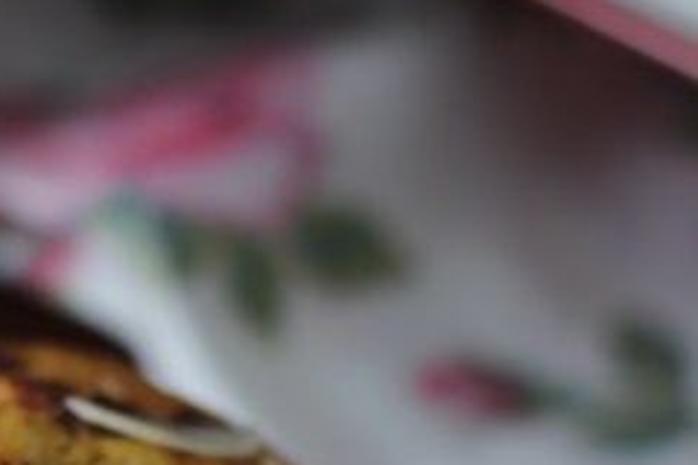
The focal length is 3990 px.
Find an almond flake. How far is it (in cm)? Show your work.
Pixel: (167, 431)
Endpoints: (65, 410), (258, 448)
Apparent size = √((258 − 65)² + (448 − 410)²) = 197 px
Physical size ≈ 1.6 cm
Depth = focal length × physical size / apparent size = 3990 × 1.6 / 197 = 32.4 cm
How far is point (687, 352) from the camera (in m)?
0.395
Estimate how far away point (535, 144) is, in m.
0.416
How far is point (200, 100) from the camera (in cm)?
40.8
